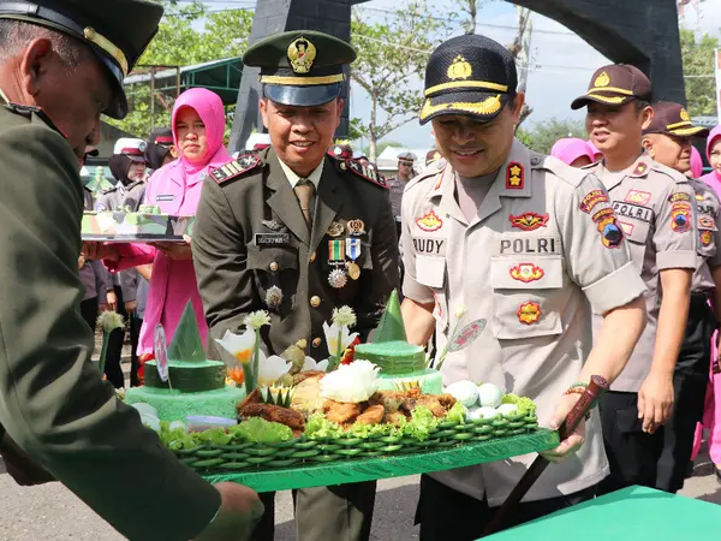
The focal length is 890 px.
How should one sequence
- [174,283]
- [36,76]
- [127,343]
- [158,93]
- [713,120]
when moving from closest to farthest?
1. [36,76]
2. [174,283]
3. [127,343]
4. [713,120]
5. [158,93]

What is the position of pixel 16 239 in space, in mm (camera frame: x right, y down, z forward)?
(-483, -43, 1235)

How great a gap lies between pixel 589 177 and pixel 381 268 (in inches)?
38.1

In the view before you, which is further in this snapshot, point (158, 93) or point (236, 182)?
point (158, 93)

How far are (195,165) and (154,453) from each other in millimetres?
3546

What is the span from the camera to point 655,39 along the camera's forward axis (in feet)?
44.1

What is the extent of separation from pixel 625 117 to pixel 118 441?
340cm

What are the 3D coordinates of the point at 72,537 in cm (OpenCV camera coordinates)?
(-149, 139, 458)

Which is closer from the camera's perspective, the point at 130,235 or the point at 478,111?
the point at 478,111

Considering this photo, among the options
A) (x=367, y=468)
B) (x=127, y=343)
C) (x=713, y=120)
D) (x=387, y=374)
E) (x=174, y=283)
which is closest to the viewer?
(x=367, y=468)

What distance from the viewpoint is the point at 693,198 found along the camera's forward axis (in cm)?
404

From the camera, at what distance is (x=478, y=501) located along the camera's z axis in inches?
105

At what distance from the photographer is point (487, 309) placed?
2648 mm

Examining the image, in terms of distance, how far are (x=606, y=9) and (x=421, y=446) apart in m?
12.2

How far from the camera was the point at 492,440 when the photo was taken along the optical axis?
2198mm

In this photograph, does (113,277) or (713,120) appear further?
(713,120)

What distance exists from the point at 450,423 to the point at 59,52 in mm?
1222

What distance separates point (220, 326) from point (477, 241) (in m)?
0.94

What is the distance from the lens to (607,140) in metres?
4.25

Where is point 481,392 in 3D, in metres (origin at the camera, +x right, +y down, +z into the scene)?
(0.32, 0.32, 2.36)

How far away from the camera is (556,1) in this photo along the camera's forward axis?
41.4 ft

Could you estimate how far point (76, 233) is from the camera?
1372mm

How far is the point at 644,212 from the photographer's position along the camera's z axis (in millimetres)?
3996
